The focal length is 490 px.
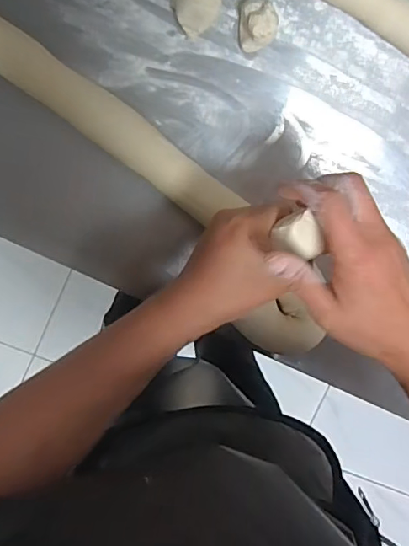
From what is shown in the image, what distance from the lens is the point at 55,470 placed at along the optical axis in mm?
370

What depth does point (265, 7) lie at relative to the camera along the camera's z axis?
16.76 inches

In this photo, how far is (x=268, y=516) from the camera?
312mm

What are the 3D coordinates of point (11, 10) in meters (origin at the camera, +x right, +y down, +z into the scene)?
(-0.187, -0.255, 0.453)

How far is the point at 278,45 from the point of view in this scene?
471mm

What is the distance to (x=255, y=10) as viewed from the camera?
0.430 meters

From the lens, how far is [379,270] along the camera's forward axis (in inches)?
12.77

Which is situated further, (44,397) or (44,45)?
(44,45)

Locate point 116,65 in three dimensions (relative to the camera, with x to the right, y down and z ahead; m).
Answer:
(-0.090, -0.213, 0.477)

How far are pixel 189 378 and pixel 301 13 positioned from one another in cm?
49.7

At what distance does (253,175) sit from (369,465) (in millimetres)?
1196

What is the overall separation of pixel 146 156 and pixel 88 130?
0.208 feet

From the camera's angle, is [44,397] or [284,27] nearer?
[44,397]

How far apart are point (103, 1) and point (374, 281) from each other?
37.6 centimetres

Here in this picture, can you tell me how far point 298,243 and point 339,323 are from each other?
6.4 centimetres

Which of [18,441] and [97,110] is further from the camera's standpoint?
[97,110]

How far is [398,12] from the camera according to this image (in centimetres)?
43.2

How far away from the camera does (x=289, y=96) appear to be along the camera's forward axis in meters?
0.484

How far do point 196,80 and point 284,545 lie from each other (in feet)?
1.303

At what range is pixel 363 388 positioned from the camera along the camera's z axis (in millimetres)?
562

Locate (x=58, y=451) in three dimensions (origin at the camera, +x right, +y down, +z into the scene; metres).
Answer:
(-0.097, 0.117, 0.368)
